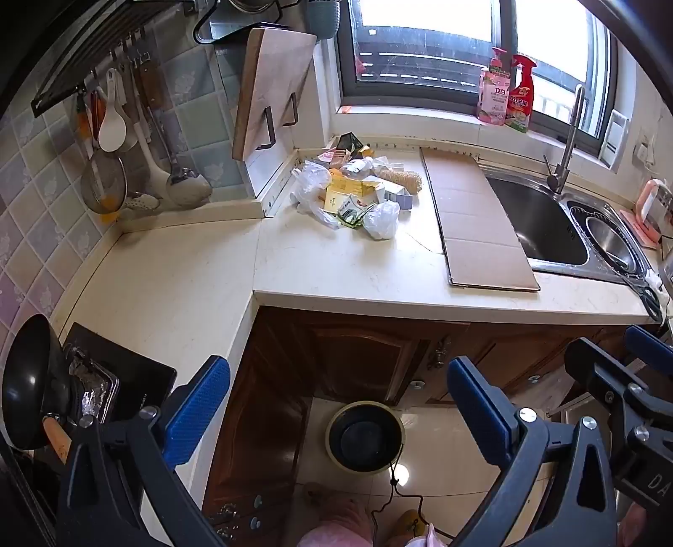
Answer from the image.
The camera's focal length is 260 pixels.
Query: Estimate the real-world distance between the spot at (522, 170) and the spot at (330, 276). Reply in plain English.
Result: The distance of the spot at (522, 170) from the spot at (330, 276) is about 28.4 in.
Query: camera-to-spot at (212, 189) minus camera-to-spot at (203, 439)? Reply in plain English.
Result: With the spot at (203, 439) set to zero depth, the spot at (212, 189) sits at 8.8 in.
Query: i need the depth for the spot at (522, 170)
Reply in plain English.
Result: The estimated depth of the spot at (522, 170) from the camera is 23.6 in.
